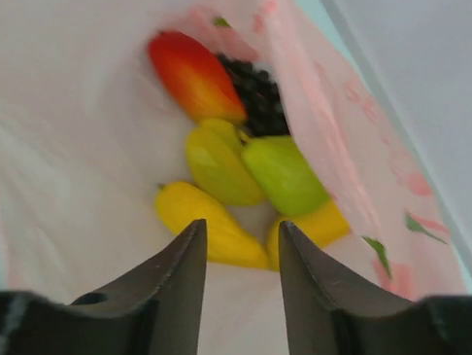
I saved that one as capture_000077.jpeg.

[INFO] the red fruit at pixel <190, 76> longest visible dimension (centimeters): 11
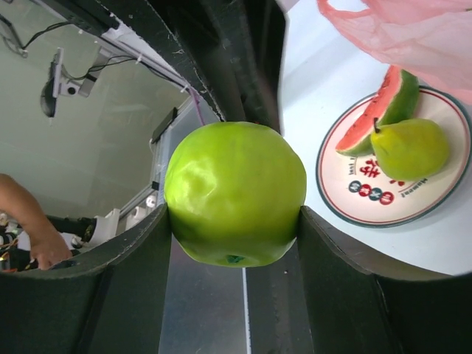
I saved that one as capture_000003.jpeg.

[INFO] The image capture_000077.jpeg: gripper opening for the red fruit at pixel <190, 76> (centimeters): 6
